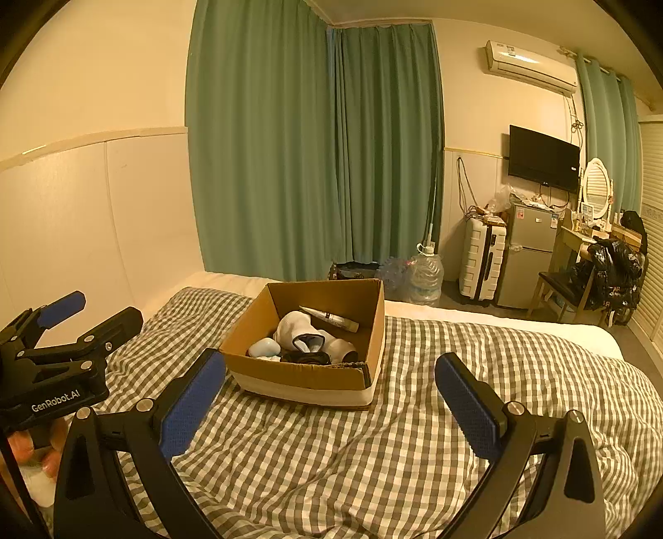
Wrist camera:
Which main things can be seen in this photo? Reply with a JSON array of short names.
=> ["bed", "checked duvet", "cardboard box", "curtains", "air conditioner", "television", "small fridge", "suitcase", "water jug", "oval mirror", "chair", "black gripper jaws"]
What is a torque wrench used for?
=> A torque wrench is used to tighten a bolt or nut to a set torque.
Please tell me the depth of the green-checked duvet located at column 373, row 456 as seen from the camera. (in cm)
=> 26 centimeters
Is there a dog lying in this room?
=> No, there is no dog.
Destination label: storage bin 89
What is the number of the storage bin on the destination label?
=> The destination label gives storage bin number 89.
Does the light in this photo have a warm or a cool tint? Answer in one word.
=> Warm
